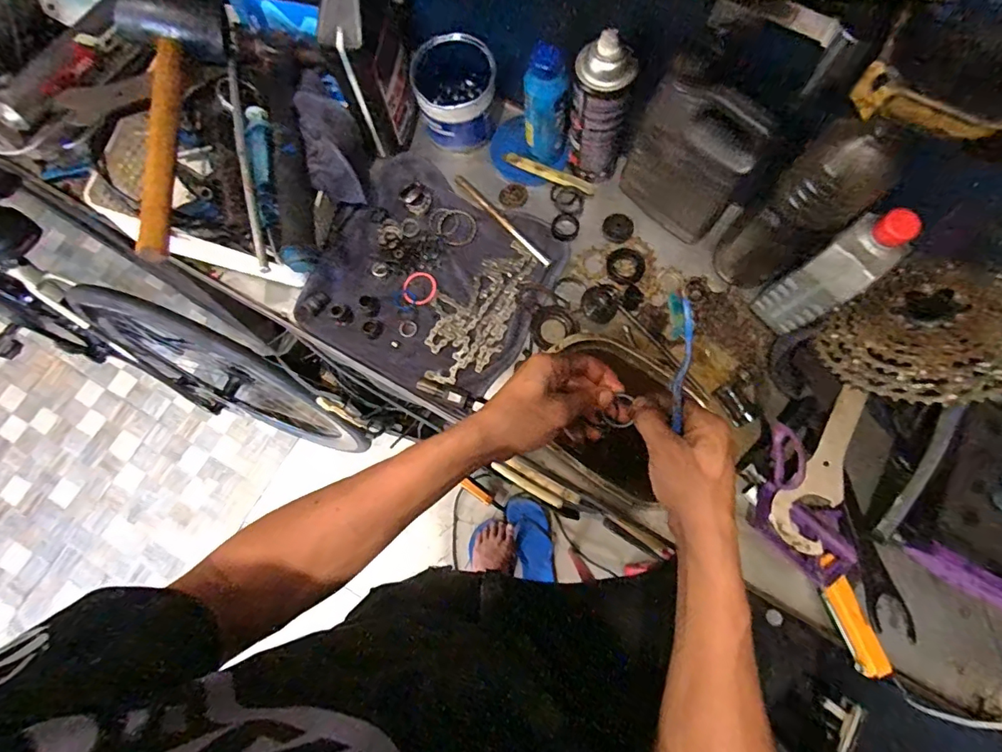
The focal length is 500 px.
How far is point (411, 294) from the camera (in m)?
0.619
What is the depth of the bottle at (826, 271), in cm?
52.3
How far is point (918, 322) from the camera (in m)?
0.491
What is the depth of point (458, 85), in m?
0.591
